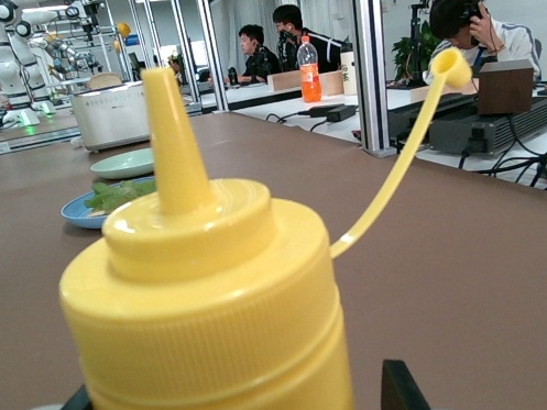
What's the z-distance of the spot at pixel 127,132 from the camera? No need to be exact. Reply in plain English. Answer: Roughly 1.35 m from the viewpoint.
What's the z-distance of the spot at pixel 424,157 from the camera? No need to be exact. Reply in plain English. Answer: Roughly 0.75 m from the viewpoint.
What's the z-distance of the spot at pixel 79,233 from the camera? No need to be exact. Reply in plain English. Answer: Roughly 0.63 m from the viewpoint.
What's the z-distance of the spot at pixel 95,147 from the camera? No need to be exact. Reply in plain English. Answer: Roughly 1.34 m from the viewpoint.
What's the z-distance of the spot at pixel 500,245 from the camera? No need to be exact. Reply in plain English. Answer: Roughly 0.40 m from the viewpoint.
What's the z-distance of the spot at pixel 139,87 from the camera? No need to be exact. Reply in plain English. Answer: Roughly 1.34 m from the viewpoint.
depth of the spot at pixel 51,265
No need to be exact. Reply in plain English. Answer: Around 0.53 m.
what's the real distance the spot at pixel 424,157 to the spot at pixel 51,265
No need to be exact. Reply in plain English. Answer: My estimate is 0.61 m.
